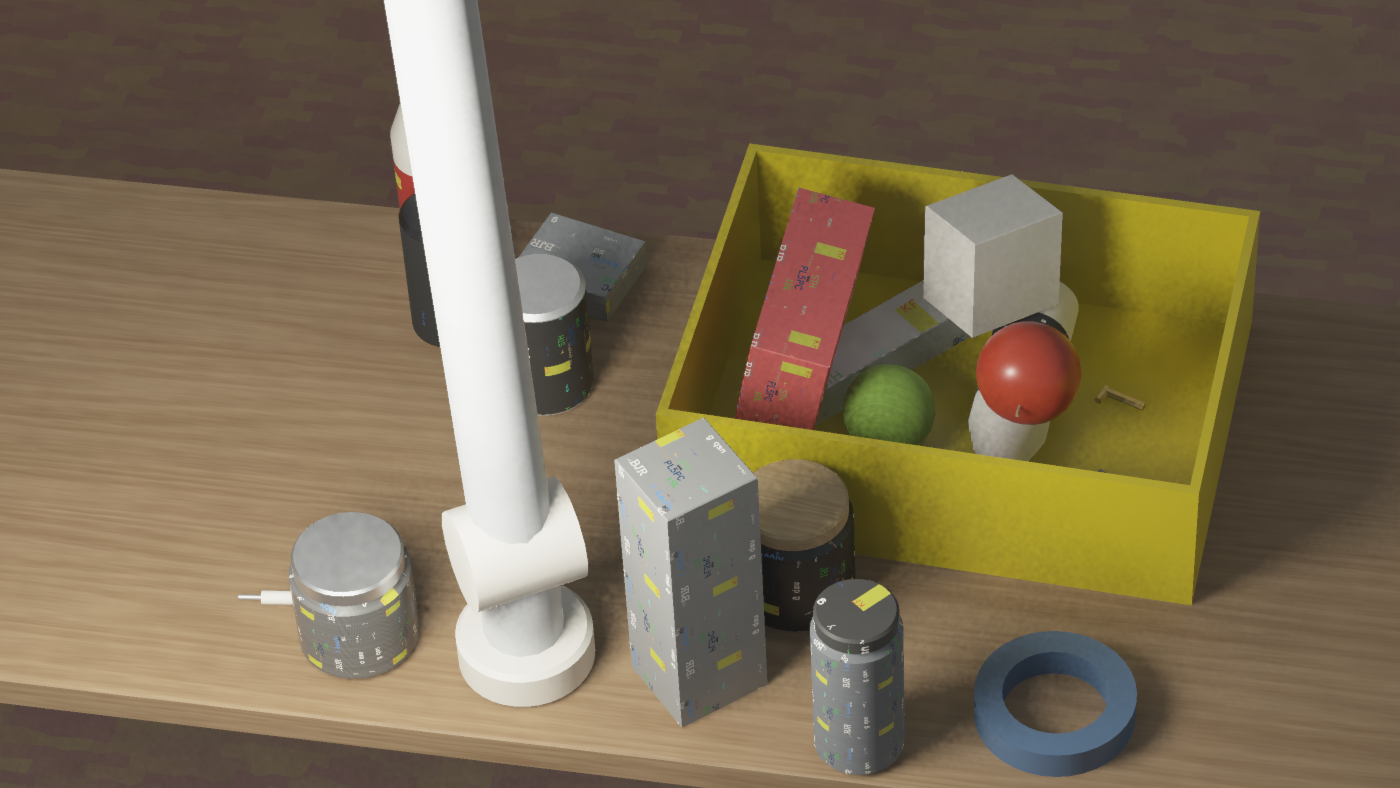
Prompt: Give an estimate of the distance between the jar located at (802, 539) and the box located at (692, 571).
A) 0.12 meters
B) 0.25 meters
Response: A

Prompt: What is the true 3D distance from the can located at (556, 331) to the spot at (996, 731)?
A) 0.23 meters
B) 0.06 meters
C) 0.12 meters
D) 0.47 meters
Response: D

Prompt: How far is the spot at (1058, 297) from the spot at (895, 757)?
A) 0.91 meters
B) 0.20 meters
C) 0.43 meters
Response: C

Prompt: What's the camera's distance to the jar located at (802, 539)?
A) 4.33 meters
B) 6.35 meters
C) 2.96 meters
D) 2.02 meters
Response: C

Prompt: How far into the scene is the box located at (692, 571), counting from the camera?
A) 6.06 meters
B) 2.86 meters
Response: B

